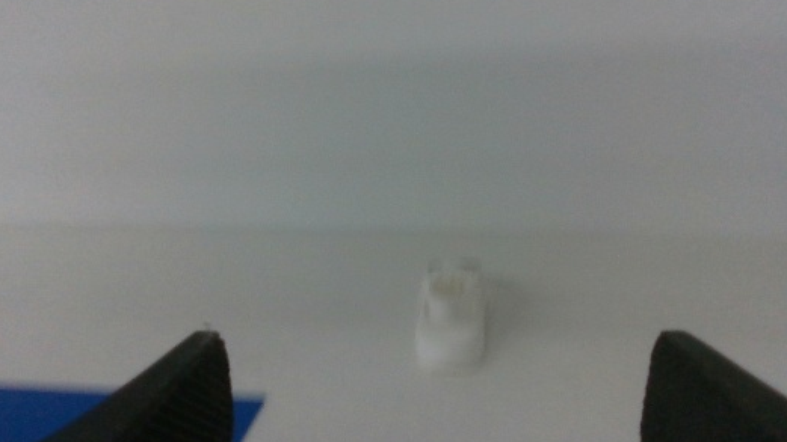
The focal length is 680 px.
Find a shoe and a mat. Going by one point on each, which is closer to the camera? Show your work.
Shoe: at (453, 319), depth ≈ 47.9 cm
Mat: at (29, 418), depth ≈ 42.8 cm
Comparison: 42.8 < 47.9
Closer to the camera: mat
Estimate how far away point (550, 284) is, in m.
0.559
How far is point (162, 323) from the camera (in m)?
0.526
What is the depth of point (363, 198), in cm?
67.0
